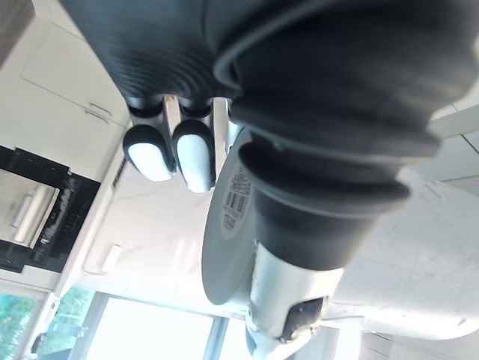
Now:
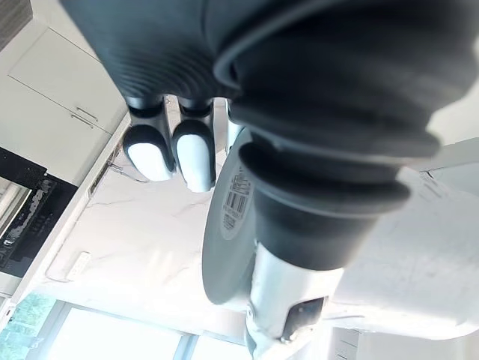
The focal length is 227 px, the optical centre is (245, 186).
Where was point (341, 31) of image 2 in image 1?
on the gripper
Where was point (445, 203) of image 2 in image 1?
moved
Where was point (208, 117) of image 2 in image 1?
on the gripper
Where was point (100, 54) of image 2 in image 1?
on the gripper
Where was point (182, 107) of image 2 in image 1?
on the gripper
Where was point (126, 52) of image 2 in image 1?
on the gripper
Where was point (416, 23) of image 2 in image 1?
on the gripper
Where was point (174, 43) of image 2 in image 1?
on the gripper
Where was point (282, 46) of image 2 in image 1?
on the gripper
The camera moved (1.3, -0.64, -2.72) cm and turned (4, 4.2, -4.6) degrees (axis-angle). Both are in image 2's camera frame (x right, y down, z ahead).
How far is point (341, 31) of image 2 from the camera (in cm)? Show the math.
Same point in image 1: it moves with the camera, so can't triangulate
Depth by eye ≈ 4.4 cm
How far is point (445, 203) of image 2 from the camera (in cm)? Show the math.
Same point in image 1: it moved, so can't triangulate
Depth by eye ≈ 11.0 cm
